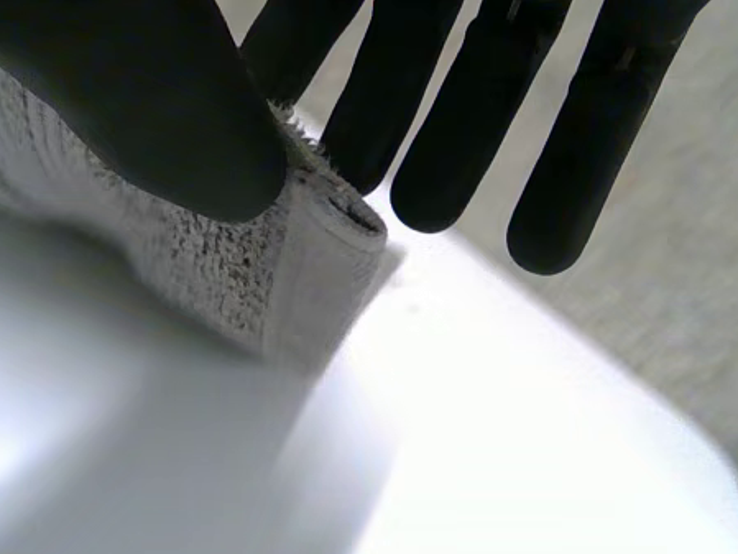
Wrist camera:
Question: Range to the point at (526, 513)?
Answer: 42.2 centimeters

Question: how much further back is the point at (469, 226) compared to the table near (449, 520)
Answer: 22.3 centimeters

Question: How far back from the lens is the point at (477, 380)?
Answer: 48.2 centimeters

